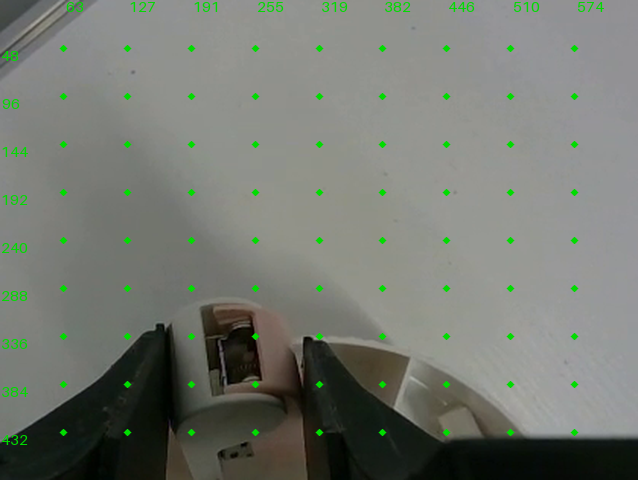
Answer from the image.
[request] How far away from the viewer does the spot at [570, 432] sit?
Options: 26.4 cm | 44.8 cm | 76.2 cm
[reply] 26.4 cm
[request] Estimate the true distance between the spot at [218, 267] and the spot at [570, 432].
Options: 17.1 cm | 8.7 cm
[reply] 17.1 cm
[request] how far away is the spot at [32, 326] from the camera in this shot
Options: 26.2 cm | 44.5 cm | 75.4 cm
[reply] 26.2 cm
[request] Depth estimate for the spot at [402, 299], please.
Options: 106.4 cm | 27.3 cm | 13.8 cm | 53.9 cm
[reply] 27.3 cm
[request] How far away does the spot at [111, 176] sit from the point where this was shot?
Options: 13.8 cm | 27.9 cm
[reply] 27.9 cm
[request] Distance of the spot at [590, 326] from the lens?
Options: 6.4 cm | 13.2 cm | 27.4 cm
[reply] 27.4 cm
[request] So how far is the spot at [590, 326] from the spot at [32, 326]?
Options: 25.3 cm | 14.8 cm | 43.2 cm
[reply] 25.3 cm
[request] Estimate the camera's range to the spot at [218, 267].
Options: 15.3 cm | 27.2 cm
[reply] 27.2 cm
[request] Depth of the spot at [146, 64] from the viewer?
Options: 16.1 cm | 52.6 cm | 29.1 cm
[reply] 29.1 cm
